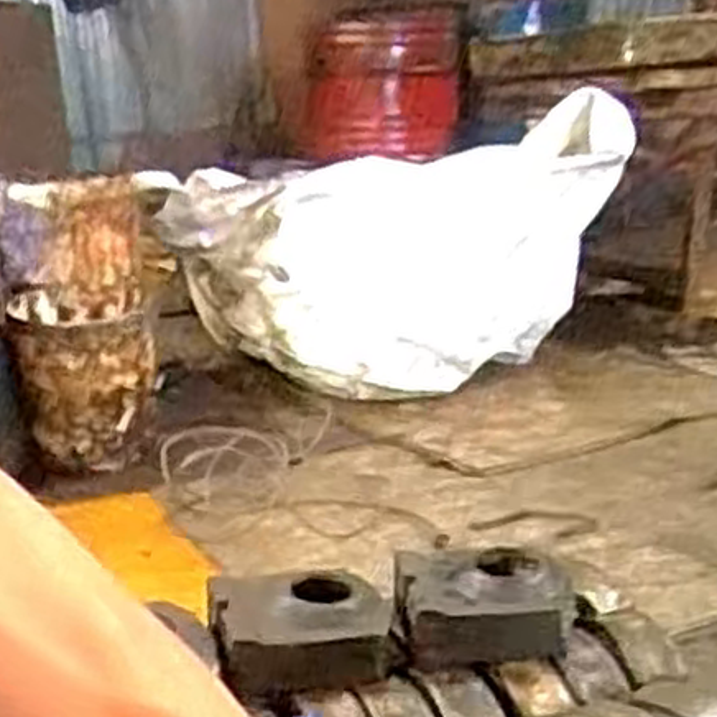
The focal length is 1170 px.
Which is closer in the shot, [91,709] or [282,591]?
[91,709]

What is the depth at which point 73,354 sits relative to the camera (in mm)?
2521

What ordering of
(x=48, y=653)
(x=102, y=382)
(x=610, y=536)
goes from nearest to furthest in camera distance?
(x=48, y=653) → (x=610, y=536) → (x=102, y=382)

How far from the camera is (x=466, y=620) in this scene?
127.8cm

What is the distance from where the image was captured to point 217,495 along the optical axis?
240.5cm

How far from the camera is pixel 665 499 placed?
228.7cm

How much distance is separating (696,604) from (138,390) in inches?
54.30

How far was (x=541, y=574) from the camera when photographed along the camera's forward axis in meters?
1.319

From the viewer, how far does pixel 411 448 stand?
108.23 inches

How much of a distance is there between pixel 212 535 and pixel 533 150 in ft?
4.238

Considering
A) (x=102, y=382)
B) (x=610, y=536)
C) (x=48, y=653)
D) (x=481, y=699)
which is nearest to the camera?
(x=48, y=653)

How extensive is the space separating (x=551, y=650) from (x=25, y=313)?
1.773 meters

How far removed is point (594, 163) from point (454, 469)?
2.569ft

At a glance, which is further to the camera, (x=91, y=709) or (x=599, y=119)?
(x=599, y=119)

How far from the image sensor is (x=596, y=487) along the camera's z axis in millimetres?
2391

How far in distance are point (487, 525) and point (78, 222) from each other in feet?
4.191

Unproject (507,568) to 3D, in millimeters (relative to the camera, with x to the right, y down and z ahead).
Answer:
(171, 241, 1339)

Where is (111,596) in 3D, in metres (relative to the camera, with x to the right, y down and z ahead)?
(-0.081, 0.077, 0.374)

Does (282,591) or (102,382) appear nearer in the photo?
(282,591)

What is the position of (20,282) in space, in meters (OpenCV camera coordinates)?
(-0.806, -0.177, 2.828)

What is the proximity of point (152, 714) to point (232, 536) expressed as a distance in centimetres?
181.9

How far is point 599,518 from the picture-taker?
2249 mm

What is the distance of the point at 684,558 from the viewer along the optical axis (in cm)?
200.8
